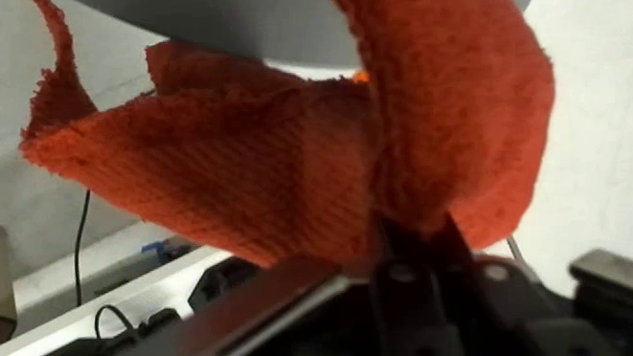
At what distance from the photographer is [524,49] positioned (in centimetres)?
16.2

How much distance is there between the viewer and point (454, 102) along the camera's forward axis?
0.155 m

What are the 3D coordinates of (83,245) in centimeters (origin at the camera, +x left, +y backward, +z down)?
(55.0, -164.1, 15.9)

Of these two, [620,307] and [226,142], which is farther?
[226,142]

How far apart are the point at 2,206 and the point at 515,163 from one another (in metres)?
1.516

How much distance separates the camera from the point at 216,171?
19.5 centimetres

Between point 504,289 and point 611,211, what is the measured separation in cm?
253.1

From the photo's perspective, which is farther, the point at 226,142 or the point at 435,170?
the point at 226,142

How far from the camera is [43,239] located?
159.3 cm

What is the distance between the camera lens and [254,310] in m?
0.112

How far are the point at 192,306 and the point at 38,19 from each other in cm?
66.7

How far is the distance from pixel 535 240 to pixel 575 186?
232 mm

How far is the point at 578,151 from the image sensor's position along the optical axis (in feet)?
7.136

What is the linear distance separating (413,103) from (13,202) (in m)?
1.507

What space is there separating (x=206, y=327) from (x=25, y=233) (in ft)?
5.227

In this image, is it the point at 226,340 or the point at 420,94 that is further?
the point at 420,94

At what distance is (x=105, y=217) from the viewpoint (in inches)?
63.91

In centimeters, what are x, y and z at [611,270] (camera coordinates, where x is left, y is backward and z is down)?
(-5.3, -12.9, 1.7)

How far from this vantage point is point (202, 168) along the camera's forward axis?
196 mm

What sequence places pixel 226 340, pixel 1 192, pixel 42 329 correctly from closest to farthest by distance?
1. pixel 226 340
2. pixel 42 329
3. pixel 1 192

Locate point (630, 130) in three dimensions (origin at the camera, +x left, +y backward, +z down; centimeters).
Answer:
(-97.0, -221.1, -14.7)

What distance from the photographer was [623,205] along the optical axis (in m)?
2.464

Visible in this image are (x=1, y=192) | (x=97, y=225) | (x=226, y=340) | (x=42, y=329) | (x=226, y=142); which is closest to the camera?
(x=226, y=340)
